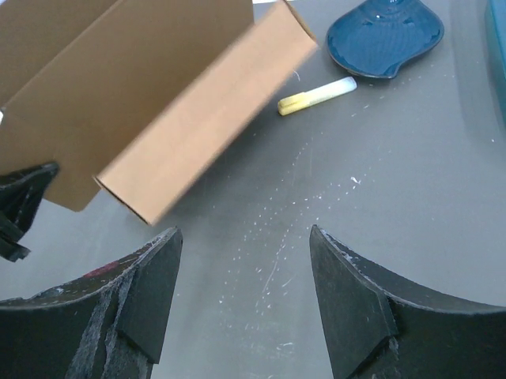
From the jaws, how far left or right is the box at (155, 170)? Left 3.3 in.
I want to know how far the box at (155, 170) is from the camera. 11.0 in.
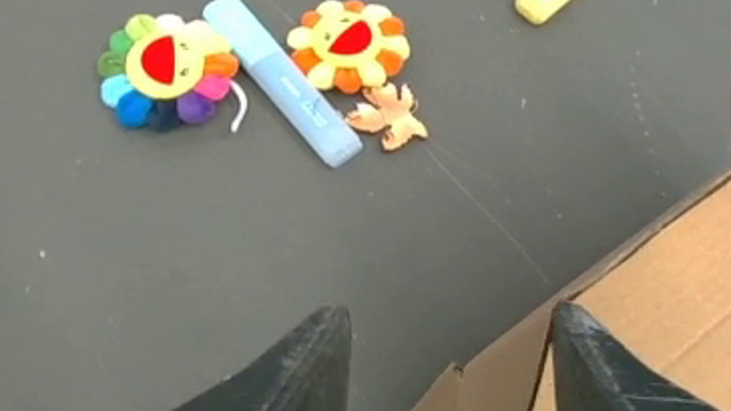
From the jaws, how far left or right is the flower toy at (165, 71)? Left 5.8 in.
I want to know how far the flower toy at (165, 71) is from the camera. 16.0 in.
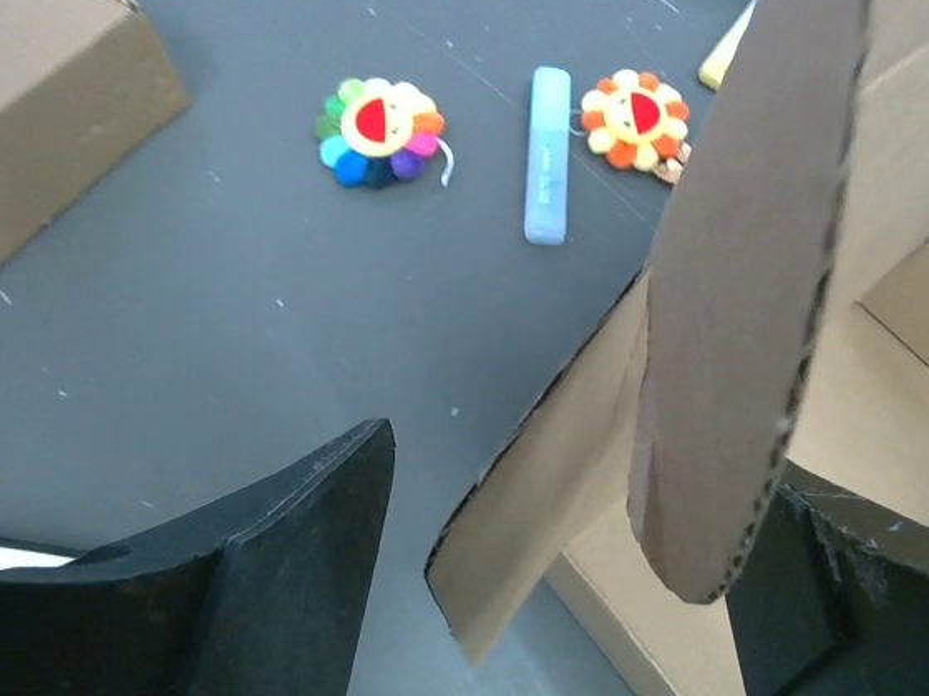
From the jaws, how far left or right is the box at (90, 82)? Left 8.6 in.
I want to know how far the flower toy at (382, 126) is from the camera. 14.1 in.
